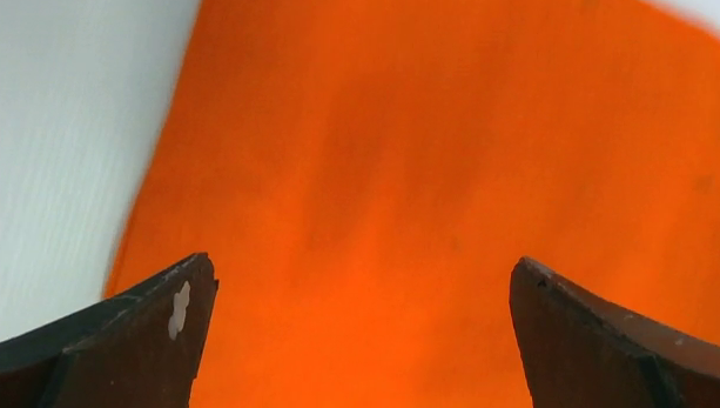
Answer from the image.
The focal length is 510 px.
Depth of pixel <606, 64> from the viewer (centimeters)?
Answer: 28.3 cm
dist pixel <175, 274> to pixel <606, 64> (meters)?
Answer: 0.261 m
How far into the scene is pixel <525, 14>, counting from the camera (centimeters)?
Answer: 26.7 cm
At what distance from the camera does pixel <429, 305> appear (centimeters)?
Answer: 29.3 cm
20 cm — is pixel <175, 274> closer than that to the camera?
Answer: yep
